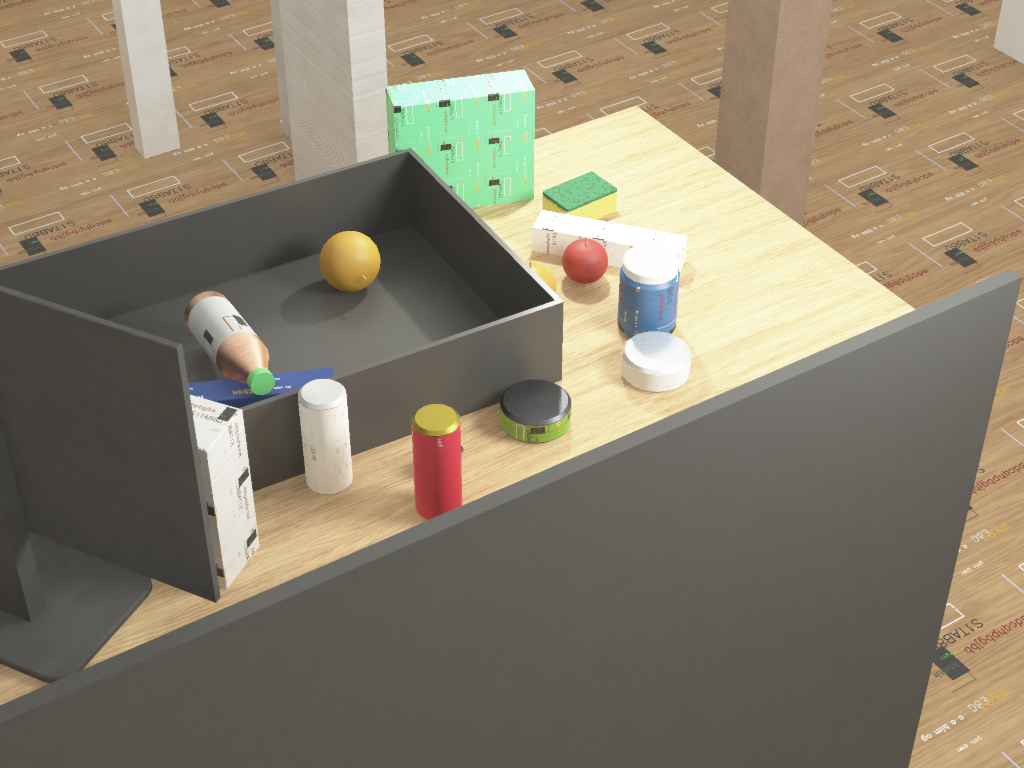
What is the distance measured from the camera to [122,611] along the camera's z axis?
1.806 m

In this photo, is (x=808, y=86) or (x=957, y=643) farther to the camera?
(x=808, y=86)

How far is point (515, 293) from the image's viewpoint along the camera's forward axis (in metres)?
2.143

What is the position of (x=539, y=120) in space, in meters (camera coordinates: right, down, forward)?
(0.068, -0.654, 4.271)

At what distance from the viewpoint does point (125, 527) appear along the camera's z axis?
1.661 metres

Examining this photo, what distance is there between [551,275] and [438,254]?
7.69 inches

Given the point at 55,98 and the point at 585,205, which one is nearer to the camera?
the point at 585,205

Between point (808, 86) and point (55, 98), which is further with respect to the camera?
point (55, 98)

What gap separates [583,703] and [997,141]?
2.608 metres

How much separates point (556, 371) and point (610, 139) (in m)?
0.580

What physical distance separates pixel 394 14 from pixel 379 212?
8.187 ft

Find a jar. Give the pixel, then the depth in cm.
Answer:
(648, 290), 212.3 cm

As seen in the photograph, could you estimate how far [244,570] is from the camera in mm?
1866

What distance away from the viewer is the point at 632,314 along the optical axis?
2.154 metres

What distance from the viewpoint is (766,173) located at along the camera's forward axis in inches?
139.69

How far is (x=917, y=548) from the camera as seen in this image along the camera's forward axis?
2284 millimetres

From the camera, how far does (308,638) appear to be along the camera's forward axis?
170.1 cm

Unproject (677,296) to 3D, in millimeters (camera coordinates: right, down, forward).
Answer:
(208, -110, 2159)
